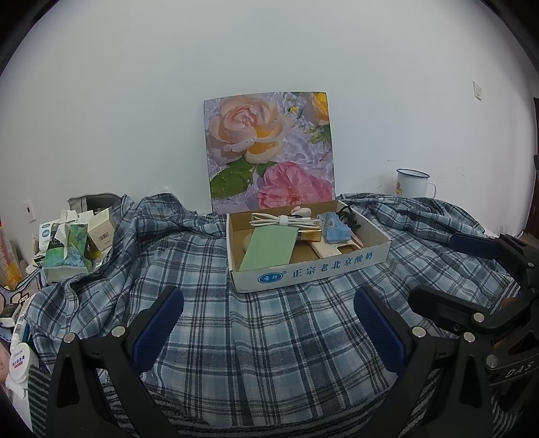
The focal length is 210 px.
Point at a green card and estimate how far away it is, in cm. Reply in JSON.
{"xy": [272, 244], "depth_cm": 30.0}
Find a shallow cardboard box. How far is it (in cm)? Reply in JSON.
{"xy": [306, 267], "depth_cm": 25.0}
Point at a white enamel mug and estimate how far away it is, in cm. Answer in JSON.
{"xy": [412, 181], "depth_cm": 44.0}
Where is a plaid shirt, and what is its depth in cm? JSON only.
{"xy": [285, 354], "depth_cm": 17.2}
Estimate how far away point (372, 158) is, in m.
0.532
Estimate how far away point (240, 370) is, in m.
0.158
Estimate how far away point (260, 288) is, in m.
0.253
